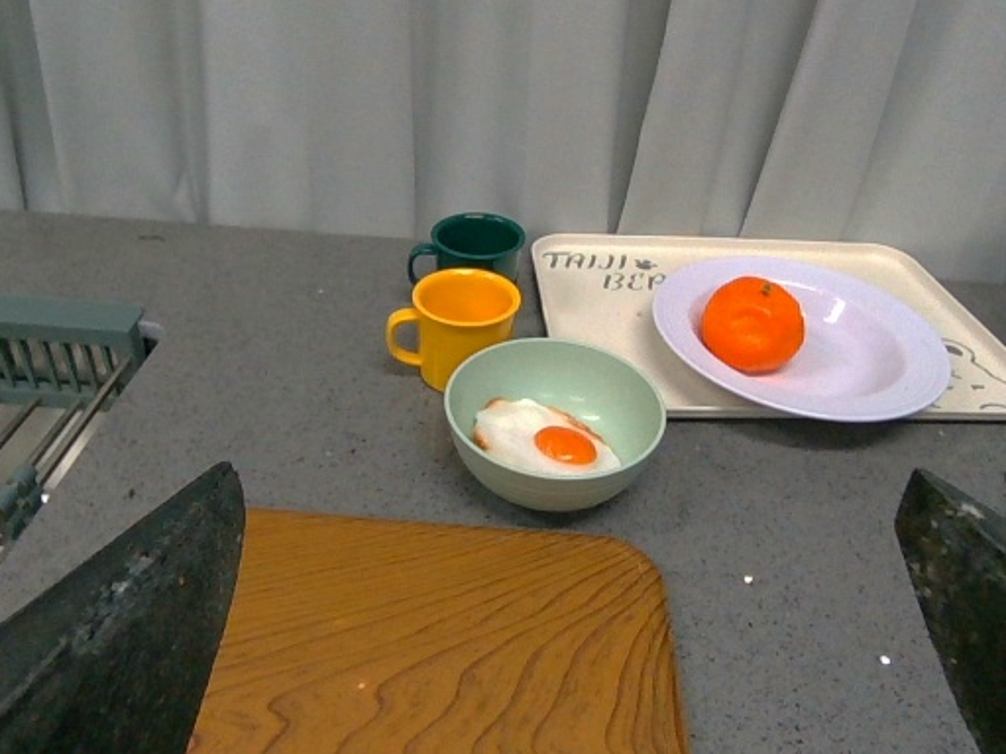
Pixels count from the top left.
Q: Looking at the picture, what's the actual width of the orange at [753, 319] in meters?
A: 0.075
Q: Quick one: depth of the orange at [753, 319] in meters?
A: 0.582
